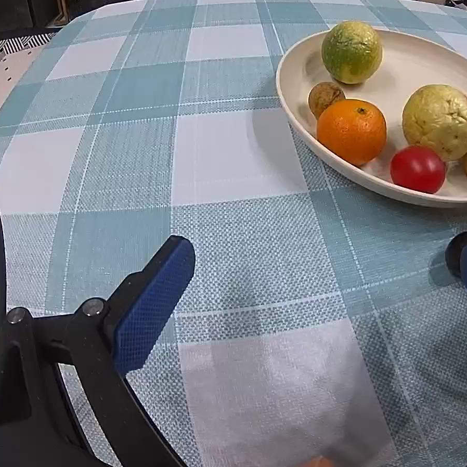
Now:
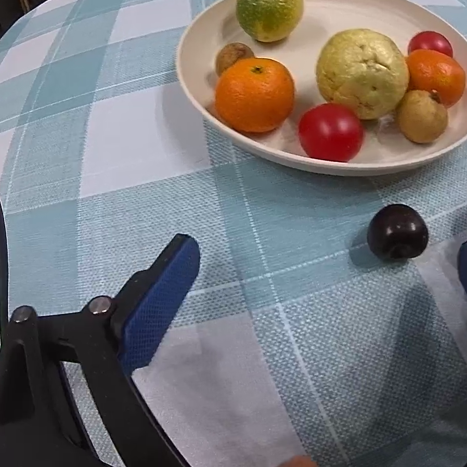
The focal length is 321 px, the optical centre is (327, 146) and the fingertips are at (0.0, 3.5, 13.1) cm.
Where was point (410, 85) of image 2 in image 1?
out of view
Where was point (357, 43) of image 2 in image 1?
[444, 98]
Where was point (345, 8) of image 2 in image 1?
[411, 60]
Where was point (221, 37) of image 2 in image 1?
[305, 73]
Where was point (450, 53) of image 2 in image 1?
out of view
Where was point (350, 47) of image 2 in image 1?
[439, 100]
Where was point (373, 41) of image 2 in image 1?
[456, 97]
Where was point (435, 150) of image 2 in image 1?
out of view
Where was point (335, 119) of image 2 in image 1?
[424, 160]
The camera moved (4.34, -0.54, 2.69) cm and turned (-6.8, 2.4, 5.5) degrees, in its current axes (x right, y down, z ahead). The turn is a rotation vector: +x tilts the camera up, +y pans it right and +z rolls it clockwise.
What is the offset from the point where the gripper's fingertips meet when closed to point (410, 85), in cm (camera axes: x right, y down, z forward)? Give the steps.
Same point in image 1: out of view, so can't triangulate
Depth by eye: about 18.2 cm
Right of the camera: about 4.9 cm
Down from the camera: about -3.6 cm
Offset = (right, down, depth) - fingertips = (4.9, -3.6, 18.2) - (0.0, 3.5, 13.1) = (4.9, -7.1, 5.1) cm
Between the fingers? no
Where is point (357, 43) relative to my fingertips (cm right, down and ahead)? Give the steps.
Same point in image 1: (444, 98)
Lens distortion: too large to triangulate
Depth by eye: about 15.4 cm
Right of the camera: about 1.5 cm
Down from the camera: about -5.2 cm
Offset = (right, down, depth) - fingertips = (1.5, -5.2, 15.4) - (0.0, 3.5, 13.1) = (1.5, -8.7, 2.3) cm
Between the fingers? no
